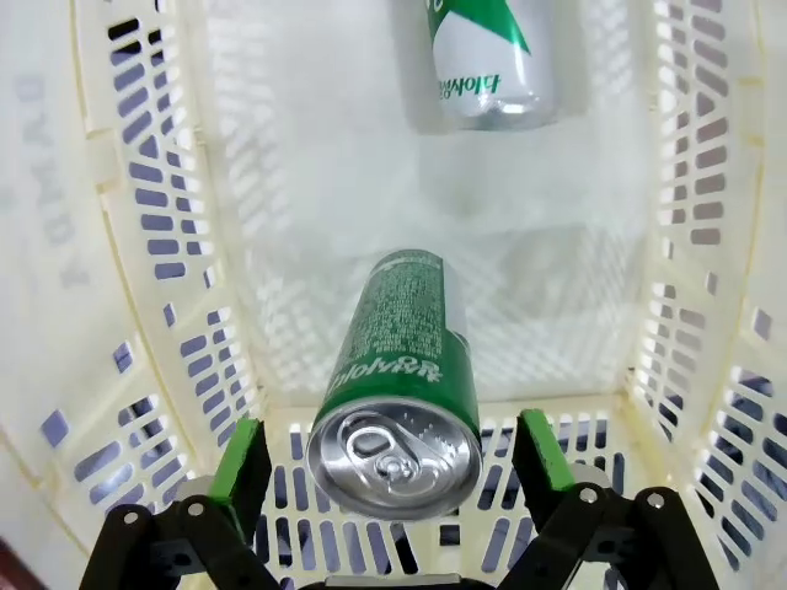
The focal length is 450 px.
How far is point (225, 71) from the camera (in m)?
0.196
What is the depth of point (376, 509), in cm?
12.7
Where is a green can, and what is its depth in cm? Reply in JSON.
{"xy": [395, 441], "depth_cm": 12.0}
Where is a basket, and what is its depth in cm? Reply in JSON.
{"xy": [214, 165], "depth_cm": 21.7}
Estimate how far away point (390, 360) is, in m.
0.132
